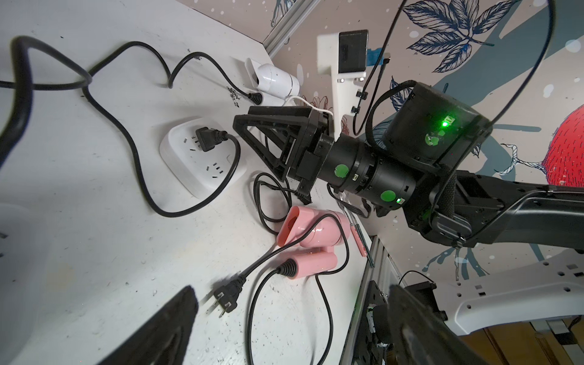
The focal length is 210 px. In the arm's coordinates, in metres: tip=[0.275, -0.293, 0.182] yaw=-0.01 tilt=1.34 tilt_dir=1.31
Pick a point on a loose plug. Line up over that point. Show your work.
Loose plug: pixel (225, 298)
Spot straight below the gripper: (152, 338)
Offset right in the image ~ 0.056 m
Offset up in the image ~ 0.038 m
Image right, in the arm's axes = (cos(yaw), sin(yaw)) = (cos(-0.01), sin(-0.01)) = (1.000, -0.010)
Image up, in the arm's axes = (-sin(yaw), cos(yaw)) = (0.010, 1.000)
Move = offset right * image right + offset up * image up = 0.056 * (1.000, -0.010) + 0.038 * (0.010, 1.000) = (0.056, 0.037) m
Target = tip + move = (0.275, -0.293) + (0.056, 0.037) = (0.331, -0.256) m
Length of the move = sqrt(0.056**2 + 0.037**2) = 0.067 m
Already lined up (within 0.02 m)? 0.067 >= 0.02, so no
